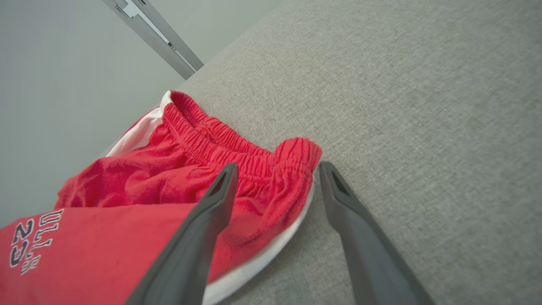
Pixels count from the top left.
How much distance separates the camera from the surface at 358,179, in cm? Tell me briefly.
About 11.1 centimetres from the camera.
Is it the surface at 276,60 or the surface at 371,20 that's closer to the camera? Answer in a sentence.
The surface at 371,20 is nearer the lens.
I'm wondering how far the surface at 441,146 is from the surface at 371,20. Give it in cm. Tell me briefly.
Around 13.0 centimetres, point to point.
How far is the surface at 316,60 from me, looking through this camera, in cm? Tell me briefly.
Estimated at 17.7 centimetres.
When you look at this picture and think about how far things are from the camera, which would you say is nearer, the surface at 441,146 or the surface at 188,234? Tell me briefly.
Looks like the surface at 188,234.
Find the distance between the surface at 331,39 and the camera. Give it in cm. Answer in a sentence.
It's about 18.4 centimetres away.
